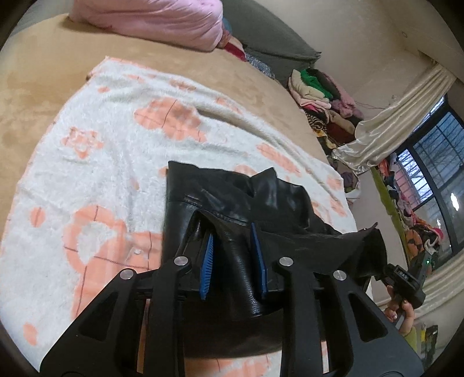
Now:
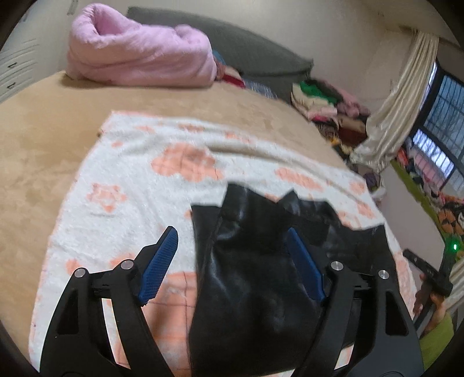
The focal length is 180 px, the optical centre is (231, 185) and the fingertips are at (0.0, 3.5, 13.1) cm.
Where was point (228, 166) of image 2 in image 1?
[212, 130]
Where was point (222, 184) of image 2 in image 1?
[203, 147]
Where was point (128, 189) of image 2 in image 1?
[105, 137]
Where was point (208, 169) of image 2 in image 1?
[191, 129]
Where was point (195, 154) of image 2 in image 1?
[181, 111]
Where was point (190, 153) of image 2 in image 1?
[176, 110]
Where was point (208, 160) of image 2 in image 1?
[194, 120]
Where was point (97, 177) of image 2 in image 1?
[76, 120]
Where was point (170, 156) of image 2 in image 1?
[156, 108]
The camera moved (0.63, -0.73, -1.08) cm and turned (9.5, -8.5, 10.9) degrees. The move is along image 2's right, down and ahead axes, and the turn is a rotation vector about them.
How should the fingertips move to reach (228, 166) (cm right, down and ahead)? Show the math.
Match in image 1: (212, 130)
Lens distortion: small
With the camera's turn undone = (212, 130) rotated by (-9.5, 8.5, -10.9) degrees = (232, 163)
Parallax in x = 232 - 228 = 4 px, too small to triangulate
Depth by eye ~ 38.3 cm
Right of the camera = (x - centre x) * depth / focal length = (228 - 231) * 38.3 / 180 = -0.6 cm
Down from the camera = (y - centre y) * depth / focal length = (166 - 185) * 38.3 / 180 = -4.0 cm
From the fingertips = (right, down, depth) - fingertips = (-0.6, -4.0, 38.3) - (0.0, 3.5, 13.1) = (-0.6, -7.5, 25.2) cm
Between the fingers? no
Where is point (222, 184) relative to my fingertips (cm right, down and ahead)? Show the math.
Match in image 1: (203, 147)
Lens distortion: small
With the camera's turn undone = (203, 147) rotated by (-9.5, 8.5, -10.9) degrees = (226, 181)
Parallax in x = 226 - 222 = 4 px, too small to triangulate
Depth by eye ~ 33.7 cm
Right of the camera = (x - centre x) * depth / focal length = (222 - 231) * 33.7 / 180 = -1.7 cm
Down from the camera = (y - centre y) * depth / focal length = (184 - 185) * 33.7 / 180 = -0.2 cm
From the fingertips = (right, down, depth) - fingertips = (-1.7, -0.2, 33.7) - (0.0, 3.5, 13.1) = (-1.7, -3.7, 20.6) cm
Between the fingers? no
